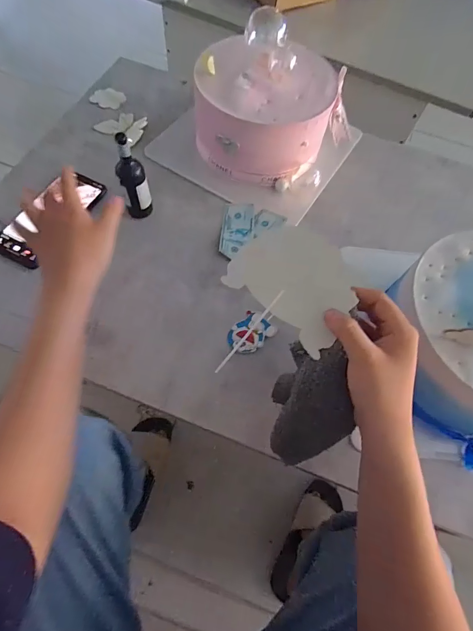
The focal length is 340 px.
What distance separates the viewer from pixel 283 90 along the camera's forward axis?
45.6cm

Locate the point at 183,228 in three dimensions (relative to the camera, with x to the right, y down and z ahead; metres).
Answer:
(-0.074, -0.122, 0.474)

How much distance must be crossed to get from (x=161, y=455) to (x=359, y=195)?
66.4 cm

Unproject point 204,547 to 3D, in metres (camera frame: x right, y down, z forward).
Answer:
(-0.069, 0.492, 0.734)

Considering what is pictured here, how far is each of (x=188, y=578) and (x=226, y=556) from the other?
0.280 feet

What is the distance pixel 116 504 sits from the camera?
374 mm

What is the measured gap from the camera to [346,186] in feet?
1.701

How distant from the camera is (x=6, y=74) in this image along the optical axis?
169.2 centimetres

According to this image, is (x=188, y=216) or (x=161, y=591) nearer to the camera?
(x=188, y=216)

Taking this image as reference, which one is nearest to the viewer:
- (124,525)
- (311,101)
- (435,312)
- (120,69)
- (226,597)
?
(435,312)

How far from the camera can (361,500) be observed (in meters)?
0.283

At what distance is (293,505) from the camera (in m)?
0.768

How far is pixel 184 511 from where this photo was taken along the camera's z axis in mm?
751

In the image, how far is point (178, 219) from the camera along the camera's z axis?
0.479 m

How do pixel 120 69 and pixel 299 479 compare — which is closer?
pixel 120 69

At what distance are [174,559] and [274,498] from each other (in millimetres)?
241

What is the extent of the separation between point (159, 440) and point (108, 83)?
0.740 metres

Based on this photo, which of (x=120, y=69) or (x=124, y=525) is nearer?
(x=124, y=525)

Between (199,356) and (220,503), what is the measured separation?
0.519 metres

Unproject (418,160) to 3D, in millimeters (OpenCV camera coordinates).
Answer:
(303, -258, 569)

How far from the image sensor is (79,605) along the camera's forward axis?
314mm

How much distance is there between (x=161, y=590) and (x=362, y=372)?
2.304ft

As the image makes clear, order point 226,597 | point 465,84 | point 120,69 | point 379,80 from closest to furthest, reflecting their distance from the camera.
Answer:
point 120,69, point 226,597, point 379,80, point 465,84
